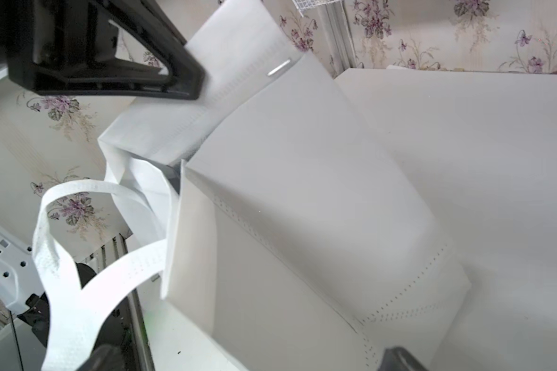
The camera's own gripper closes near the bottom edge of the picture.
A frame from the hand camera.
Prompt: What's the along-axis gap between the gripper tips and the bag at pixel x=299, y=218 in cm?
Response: 9.5

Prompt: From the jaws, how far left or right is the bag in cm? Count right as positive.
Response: +3.1

